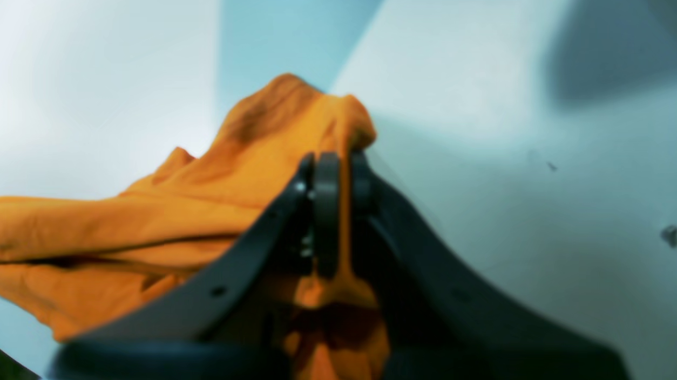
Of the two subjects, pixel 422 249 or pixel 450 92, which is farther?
pixel 450 92

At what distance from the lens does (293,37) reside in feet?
0.676

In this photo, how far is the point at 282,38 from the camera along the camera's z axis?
0.686ft

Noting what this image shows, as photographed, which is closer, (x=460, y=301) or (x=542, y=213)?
(x=460, y=301)

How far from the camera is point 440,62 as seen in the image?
17.4 centimetres

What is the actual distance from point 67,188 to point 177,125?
0.136 metres

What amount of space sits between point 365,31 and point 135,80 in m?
0.201

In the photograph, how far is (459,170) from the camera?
0.166 m

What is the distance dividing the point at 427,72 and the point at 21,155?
398mm

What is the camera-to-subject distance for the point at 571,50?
0.504 ft

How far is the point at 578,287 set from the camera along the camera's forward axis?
0.145 metres

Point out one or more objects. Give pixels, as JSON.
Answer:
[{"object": "t-shirt", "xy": [154, 222]}]

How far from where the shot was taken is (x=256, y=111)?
0.582 ft

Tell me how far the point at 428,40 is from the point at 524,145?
82mm

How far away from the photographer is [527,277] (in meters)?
0.152

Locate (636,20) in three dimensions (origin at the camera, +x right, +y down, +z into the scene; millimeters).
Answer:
(150, -85, 145)

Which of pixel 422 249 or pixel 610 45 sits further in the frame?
pixel 610 45

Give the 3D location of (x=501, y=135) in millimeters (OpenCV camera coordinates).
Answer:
(89, -30, 161)
